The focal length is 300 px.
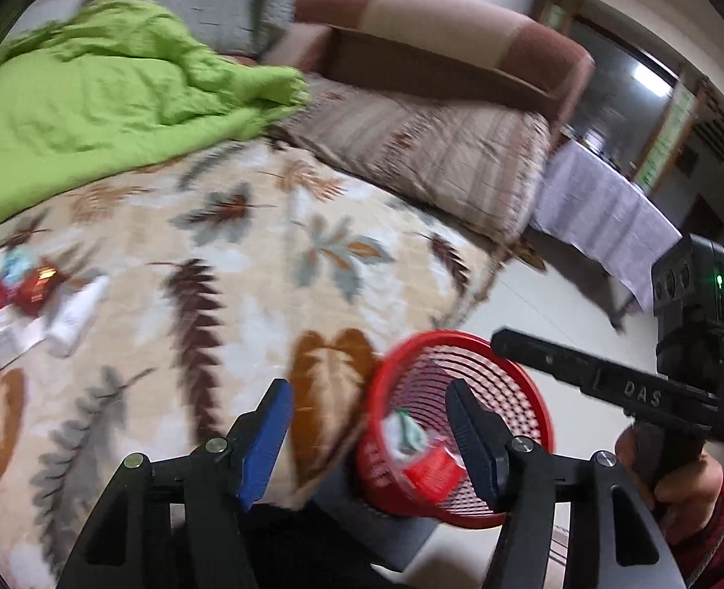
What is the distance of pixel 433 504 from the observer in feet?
0.590

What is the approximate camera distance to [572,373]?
0.121 metres

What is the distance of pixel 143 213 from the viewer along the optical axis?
0.317 m

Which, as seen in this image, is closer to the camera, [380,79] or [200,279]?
[200,279]

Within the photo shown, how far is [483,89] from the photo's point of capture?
557mm

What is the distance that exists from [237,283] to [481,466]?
0.903 ft

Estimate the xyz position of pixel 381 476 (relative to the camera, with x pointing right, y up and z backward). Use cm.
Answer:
(1.5, -14.5, -21.1)

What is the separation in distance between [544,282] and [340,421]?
158.9cm

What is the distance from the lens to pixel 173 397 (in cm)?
18.9

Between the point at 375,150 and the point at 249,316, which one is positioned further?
the point at 375,150

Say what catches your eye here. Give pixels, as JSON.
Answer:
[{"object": "green cuff", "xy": [407, 434]}, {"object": "red mesh basket", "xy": [515, 372]}, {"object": "red snack wrapper", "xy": [434, 471]}]

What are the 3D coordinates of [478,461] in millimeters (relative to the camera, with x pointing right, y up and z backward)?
(35, -50, -76)

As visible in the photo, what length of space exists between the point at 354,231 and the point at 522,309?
42.29 inches

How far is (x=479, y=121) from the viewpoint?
0.526 m

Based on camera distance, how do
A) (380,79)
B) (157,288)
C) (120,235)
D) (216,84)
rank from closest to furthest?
(157,288)
(120,235)
(216,84)
(380,79)

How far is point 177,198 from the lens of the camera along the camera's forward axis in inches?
14.91

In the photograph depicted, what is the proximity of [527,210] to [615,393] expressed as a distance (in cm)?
49.8

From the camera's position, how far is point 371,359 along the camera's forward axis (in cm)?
28.9
